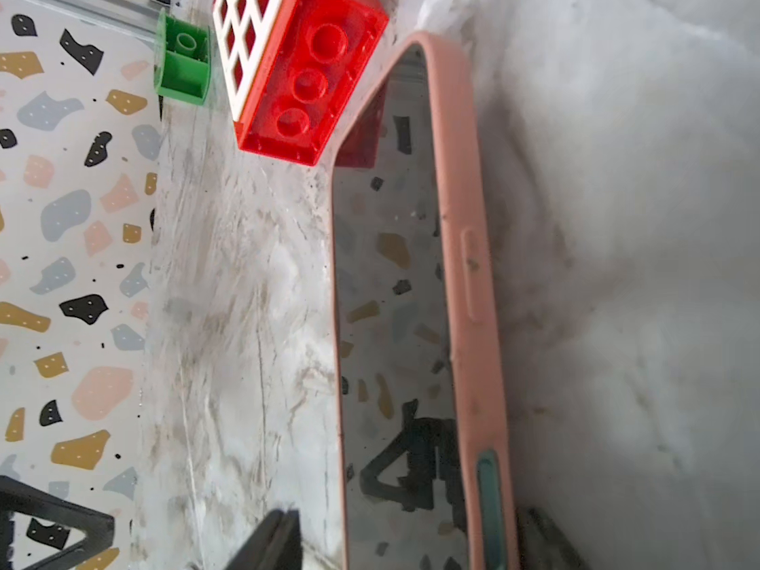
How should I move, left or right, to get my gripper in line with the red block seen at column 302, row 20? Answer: Left.
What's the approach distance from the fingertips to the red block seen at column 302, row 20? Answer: 4.0 inches.
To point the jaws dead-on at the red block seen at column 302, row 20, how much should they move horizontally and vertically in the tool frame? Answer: 1.4 inches to the left, 3.5 inches up.
